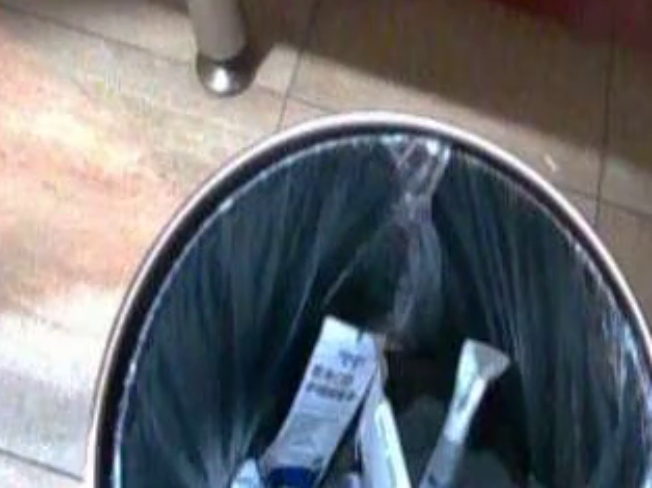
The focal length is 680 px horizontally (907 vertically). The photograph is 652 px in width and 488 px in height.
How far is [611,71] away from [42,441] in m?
0.580

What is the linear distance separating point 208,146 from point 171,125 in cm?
3.8

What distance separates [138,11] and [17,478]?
34.6 cm

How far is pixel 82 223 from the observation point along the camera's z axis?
24.02 inches

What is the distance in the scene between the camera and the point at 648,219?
607 millimetres

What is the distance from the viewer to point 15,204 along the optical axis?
61.6 cm

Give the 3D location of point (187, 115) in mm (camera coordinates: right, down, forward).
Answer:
(-125, -88, 650)

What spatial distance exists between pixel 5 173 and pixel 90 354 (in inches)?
6.09

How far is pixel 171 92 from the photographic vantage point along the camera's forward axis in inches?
25.98

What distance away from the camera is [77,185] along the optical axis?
24.52 inches

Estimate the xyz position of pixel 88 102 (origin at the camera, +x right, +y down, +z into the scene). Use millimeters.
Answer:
(-215, -96, 655)

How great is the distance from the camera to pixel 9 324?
1.891 ft

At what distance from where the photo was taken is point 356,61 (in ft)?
2.208

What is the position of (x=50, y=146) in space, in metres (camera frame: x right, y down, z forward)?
(-0.242, -0.064, 0.638)

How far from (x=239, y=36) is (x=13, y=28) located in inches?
8.74

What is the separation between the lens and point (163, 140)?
64.1 centimetres

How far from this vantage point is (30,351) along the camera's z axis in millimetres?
568
